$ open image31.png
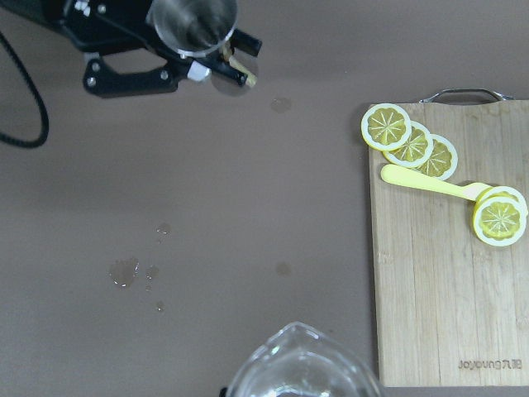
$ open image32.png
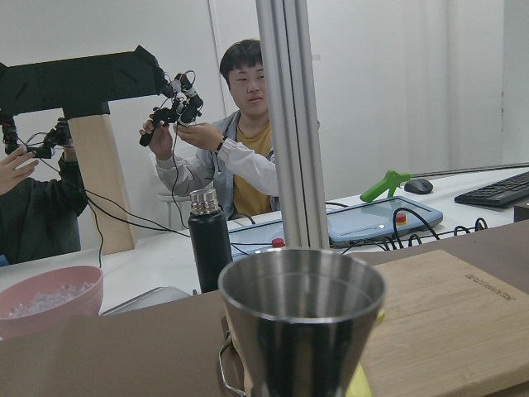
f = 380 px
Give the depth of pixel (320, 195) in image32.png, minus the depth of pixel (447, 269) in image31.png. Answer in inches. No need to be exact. 4
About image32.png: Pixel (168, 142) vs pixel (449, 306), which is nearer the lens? pixel (449, 306)
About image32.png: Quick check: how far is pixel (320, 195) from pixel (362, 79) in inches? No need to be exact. 88
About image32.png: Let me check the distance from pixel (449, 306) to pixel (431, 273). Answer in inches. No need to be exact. 3
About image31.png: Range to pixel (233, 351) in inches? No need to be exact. 18
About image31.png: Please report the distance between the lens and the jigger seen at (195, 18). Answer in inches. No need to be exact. 10
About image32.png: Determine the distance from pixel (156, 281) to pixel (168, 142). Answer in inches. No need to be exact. 20
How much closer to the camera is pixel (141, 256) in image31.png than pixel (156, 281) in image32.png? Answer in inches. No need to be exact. 16
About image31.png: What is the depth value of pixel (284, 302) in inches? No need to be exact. 18
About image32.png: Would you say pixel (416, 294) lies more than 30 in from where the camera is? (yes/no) no
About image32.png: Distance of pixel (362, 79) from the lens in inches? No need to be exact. 101
